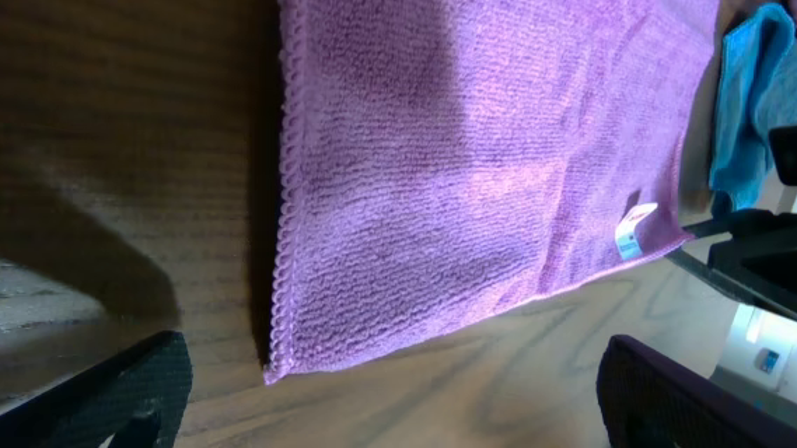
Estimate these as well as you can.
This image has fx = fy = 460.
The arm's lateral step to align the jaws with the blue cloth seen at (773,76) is 31.3 cm right.
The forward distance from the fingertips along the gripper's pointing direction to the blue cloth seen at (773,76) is 30.5 cm.
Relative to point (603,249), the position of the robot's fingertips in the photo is lower.
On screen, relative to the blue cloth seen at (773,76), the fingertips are lower.
